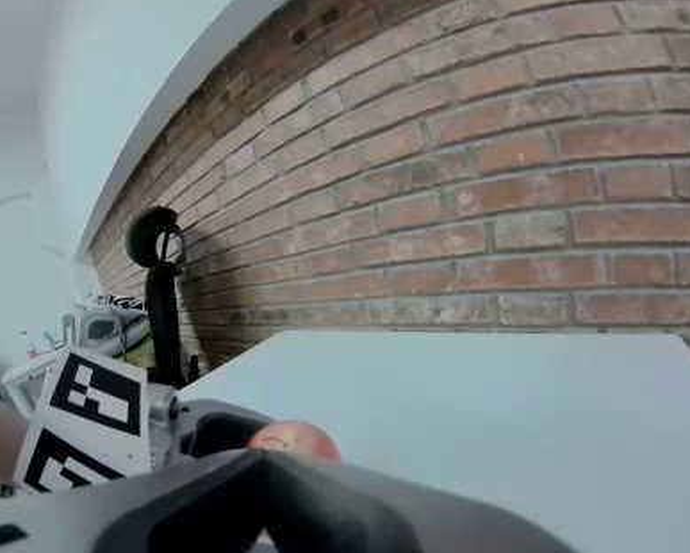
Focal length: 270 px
### Compare the spot at pixel <109, 519> with the spot at pixel <111, 125>: which one is closer to the camera?
the spot at pixel <109, 519>

### Can you tell how far the spot at pixel <391, 325> is from the camera?
529 mm

### The spot at pixel <359, 300> is how far from the camera?
552 mm

### Work out how far the spot at pixel <320, 161> is from the camera's viewpoint.
520 mm

